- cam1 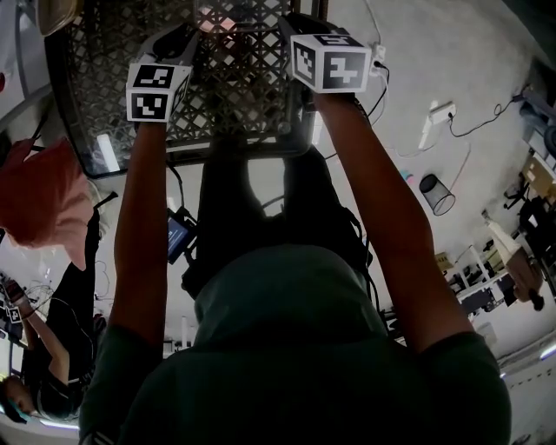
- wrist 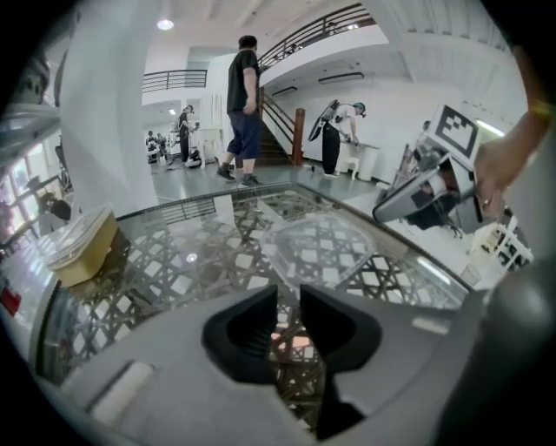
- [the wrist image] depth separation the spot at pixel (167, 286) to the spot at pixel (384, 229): 0.13 m
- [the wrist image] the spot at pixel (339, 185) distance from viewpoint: 1.95 m
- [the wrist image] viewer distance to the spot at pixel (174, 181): 1.54 m
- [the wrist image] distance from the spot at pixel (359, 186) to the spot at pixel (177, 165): 3.89 m
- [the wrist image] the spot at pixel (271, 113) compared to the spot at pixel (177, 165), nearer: the spot at pixel (177, 165)
